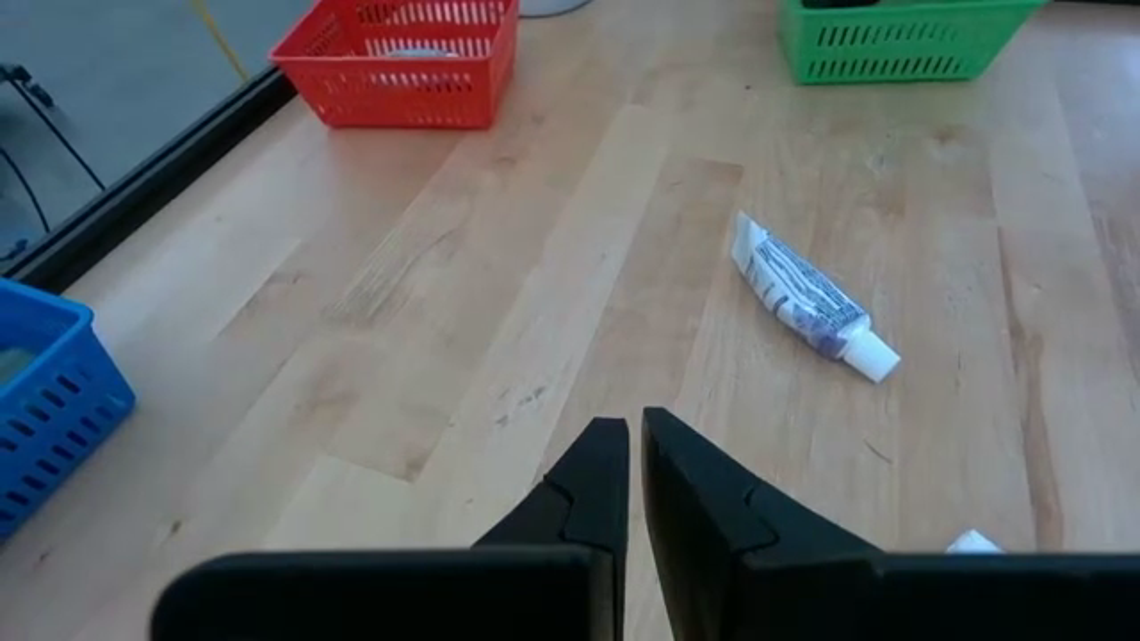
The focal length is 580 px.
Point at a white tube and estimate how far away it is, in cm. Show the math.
Location: (813, 308)
Opposite edges: (734, 240), (890, 371)
Size in the image = sqrt((890 - 734)^2 + (371 - 240)^2) = 204 px
True size: about 9.4 cm
Depth = focal length * true size / size in the image = 580 * 9.4 / 204 = 26.7 cm
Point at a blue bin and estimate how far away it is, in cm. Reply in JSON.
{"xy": [65, 397], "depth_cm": 23.9}
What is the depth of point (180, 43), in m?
2.457
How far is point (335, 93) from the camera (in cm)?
38.4
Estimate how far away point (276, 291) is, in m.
0.316
